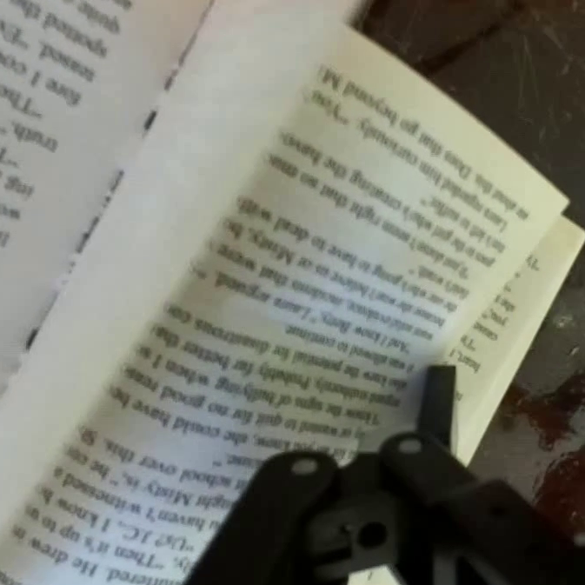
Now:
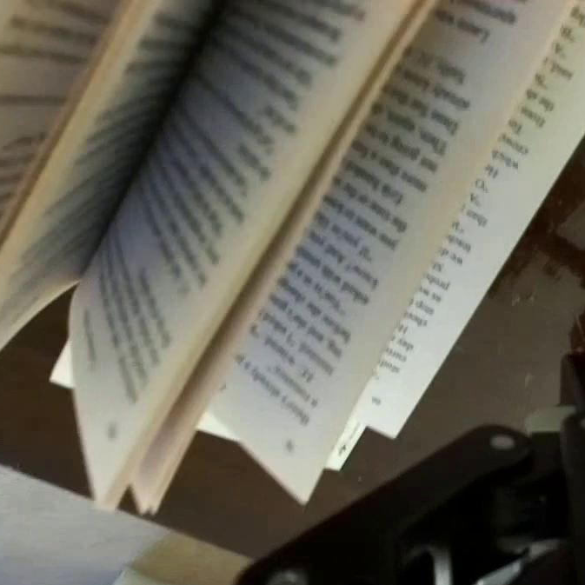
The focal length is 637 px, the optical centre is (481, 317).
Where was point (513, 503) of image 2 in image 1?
on the gripper
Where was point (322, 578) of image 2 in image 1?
on the gripper
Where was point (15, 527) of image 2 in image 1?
out of view
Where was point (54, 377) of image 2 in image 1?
out of view
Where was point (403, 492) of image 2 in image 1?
on the gripper
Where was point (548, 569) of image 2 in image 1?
on the gripper
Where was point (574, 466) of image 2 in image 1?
on the gripper
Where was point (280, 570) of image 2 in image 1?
on the gripper
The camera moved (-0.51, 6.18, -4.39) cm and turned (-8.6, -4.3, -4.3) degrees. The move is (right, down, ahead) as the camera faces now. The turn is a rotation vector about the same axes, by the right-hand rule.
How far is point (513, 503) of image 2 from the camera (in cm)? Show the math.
Match in image 1: it moves with the camera, so can't triangulate
Depth by eye ≈ 12.1 cm
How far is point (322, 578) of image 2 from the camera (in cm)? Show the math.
Match in image 1: it moves with the camera, so can't triangulate
Depth by eye ≈ 8.6 cm
